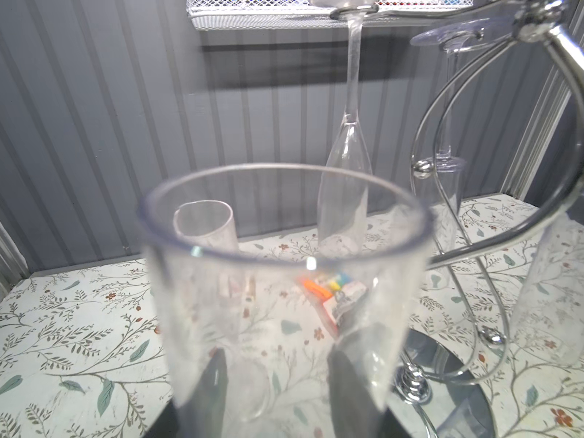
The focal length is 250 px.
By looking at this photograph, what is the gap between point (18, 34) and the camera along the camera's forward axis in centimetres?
32.1

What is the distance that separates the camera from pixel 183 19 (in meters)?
0.369

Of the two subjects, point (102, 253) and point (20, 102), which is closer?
point (20, 102)

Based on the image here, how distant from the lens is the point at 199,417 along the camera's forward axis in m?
0.065

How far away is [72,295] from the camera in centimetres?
39.2

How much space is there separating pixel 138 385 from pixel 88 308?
0.595 feet

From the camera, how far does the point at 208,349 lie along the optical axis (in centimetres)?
14.0

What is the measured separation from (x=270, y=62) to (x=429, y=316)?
455mm

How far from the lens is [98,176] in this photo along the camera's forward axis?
16.92 inches

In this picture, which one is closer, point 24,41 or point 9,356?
point 9,356

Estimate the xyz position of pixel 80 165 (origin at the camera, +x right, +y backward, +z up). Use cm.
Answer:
(-38.3, -41.3, 9.1)

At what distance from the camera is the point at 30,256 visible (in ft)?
1.501

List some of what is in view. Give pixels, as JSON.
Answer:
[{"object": "upright wine glass", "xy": [283, 234]}]

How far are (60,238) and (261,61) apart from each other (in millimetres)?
509

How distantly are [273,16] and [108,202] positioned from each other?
422 millimetres

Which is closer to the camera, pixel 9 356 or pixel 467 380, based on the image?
pixel 467 380

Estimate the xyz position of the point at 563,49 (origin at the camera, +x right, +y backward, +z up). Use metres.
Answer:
(0.128, -0.127, 0.075)

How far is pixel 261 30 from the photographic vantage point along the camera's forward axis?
40.4cm
